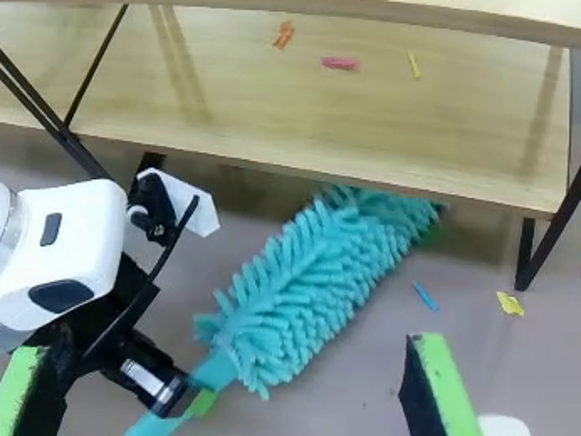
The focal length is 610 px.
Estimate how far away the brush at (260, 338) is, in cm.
50.8
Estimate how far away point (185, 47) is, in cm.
51.8
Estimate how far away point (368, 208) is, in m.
0.522
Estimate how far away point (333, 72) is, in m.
0.462
